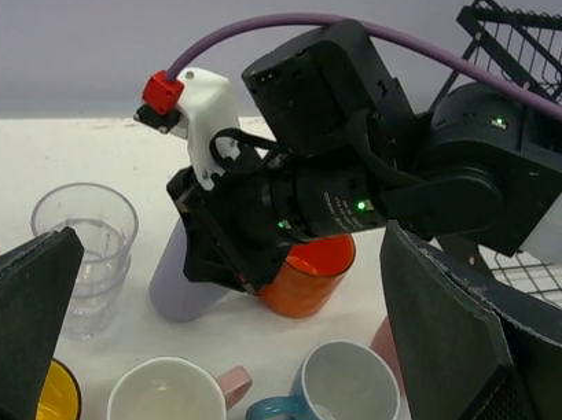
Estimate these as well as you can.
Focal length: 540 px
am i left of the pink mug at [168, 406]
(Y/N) N
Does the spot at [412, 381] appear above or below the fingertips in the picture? below
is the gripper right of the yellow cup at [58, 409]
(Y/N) Y
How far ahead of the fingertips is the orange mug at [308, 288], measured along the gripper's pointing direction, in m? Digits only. 0.190
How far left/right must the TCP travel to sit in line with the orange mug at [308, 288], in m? right 0.064
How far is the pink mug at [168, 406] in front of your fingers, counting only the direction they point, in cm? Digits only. 6.8
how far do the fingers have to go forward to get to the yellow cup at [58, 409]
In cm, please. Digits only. 7.0
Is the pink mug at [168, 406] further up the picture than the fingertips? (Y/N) N
